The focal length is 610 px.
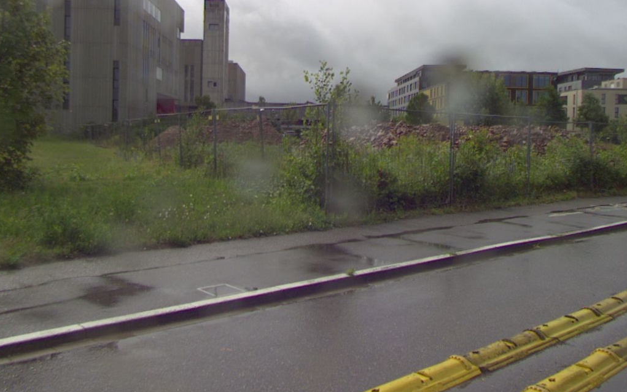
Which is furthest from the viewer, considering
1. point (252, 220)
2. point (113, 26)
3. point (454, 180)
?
point (113, 26)

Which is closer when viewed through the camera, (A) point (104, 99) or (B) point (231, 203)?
(B) point (231, 203)

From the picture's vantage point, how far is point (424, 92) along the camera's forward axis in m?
74.6

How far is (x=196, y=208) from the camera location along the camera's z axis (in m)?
10.2

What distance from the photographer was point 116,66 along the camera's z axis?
74.4 m

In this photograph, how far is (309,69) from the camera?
1124 centimetres

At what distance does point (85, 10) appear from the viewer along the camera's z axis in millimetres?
73556

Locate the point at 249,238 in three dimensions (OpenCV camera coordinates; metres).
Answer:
(-0.90, 0.56, 8.45)

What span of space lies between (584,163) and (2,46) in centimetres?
1501

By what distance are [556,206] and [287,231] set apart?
24.7ft

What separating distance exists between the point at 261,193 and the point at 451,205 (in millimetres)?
3857

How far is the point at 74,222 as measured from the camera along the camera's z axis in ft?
24.9

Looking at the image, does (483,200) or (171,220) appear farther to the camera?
(483,200)

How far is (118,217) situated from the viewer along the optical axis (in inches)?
340

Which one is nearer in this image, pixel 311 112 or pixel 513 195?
pixel 311 112

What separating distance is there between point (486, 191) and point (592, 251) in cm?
505

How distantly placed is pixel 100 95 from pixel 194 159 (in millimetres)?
60759

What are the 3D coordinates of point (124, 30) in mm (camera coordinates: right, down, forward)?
(-23799, -19984, 74040)

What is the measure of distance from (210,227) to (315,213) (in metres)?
1.92

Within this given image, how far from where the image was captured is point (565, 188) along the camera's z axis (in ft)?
54.6

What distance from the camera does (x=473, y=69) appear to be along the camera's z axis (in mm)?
67727

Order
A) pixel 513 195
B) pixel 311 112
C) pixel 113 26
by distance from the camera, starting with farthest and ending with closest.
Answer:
pixel 113 26
pixel 513 195
pixel 311 112

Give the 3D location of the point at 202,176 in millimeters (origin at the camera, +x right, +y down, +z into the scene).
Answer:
(-2756, -461, 14955)
